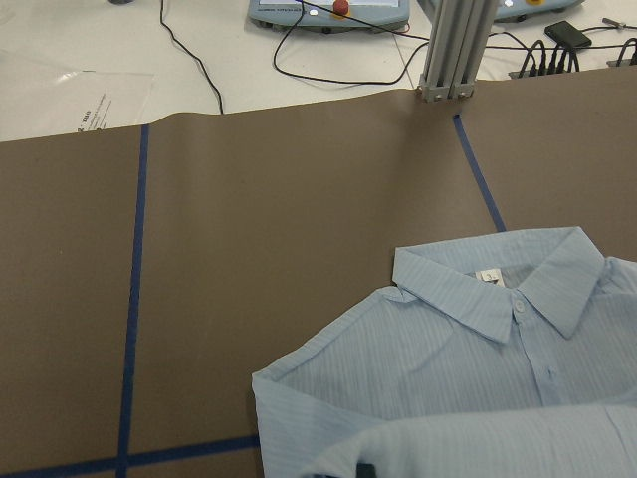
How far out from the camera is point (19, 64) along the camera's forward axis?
2.623 feet

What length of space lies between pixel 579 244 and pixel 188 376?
1.394 feet

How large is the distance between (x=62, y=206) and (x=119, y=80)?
0.36 metres

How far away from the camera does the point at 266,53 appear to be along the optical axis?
83.8cm

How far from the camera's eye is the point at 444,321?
450 millimetres

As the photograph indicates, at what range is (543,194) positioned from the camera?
0.53m

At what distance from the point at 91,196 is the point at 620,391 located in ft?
1.92

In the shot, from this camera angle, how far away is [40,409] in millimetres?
419

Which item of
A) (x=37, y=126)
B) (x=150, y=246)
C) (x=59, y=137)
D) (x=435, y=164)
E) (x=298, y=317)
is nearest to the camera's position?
(x=298, y=317)

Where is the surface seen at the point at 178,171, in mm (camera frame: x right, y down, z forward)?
(-170, -85, 562)

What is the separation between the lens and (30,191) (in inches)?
21.71

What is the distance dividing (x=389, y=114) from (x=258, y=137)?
173 millimetres

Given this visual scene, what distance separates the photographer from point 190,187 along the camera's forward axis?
54.9 centimetres

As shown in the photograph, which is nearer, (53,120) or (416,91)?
(416,91)

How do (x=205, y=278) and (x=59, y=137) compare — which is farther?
(x=59, y=137)

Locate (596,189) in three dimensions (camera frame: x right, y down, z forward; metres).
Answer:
(0.322, -0.060, 0.536)

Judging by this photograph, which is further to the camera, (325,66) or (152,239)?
(325,66)

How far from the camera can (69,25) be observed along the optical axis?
895 millimetres

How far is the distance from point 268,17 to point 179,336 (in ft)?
2.10

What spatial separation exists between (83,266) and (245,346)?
0.20 metres

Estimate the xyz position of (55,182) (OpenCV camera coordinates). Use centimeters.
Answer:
(-31.8, -7.1, 55.8)

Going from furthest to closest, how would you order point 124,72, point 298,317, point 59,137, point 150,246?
point 124,72 > point 59,137 > point 150,246 > point 298,317

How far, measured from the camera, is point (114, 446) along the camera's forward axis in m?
0.40
